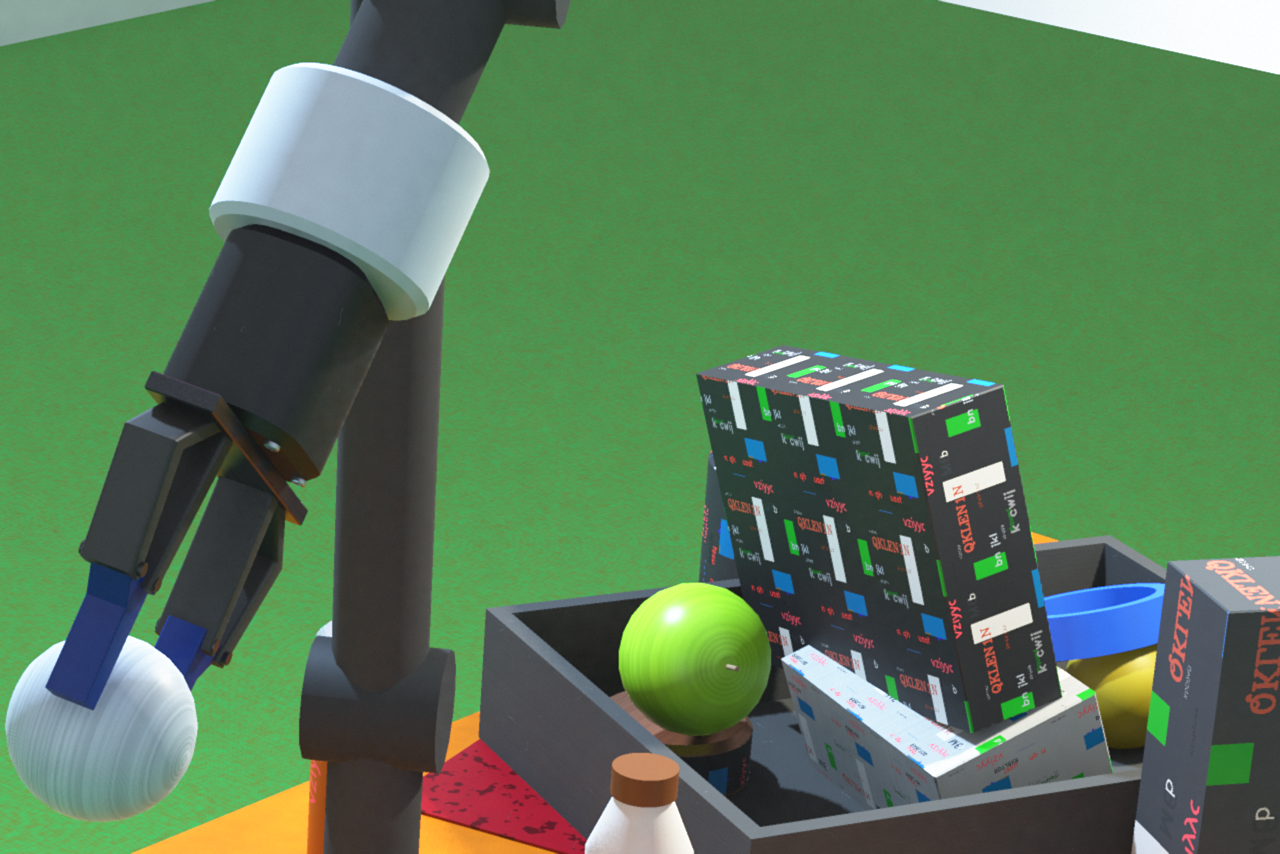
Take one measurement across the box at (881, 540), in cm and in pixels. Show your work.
True span ≈ 19.2 cm
Edge pixels: (844, 356), (916, 712)
Apparent span = √((916 − 844)² + (712 − 356)²) = 363 px
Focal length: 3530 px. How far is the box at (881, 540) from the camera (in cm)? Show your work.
Distance = focal length × true span ÷ apparent span = 3530 × 19.2 ÷ 363 = 186.7 cm
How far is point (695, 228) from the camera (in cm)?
540.7
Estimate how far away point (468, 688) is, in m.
3.639
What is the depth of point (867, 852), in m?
1.667
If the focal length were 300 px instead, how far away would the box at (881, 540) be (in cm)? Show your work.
Distance = focal length × true span ÷ apparent span = 300 × 19.2 ÷ 363 = 15.9 cm
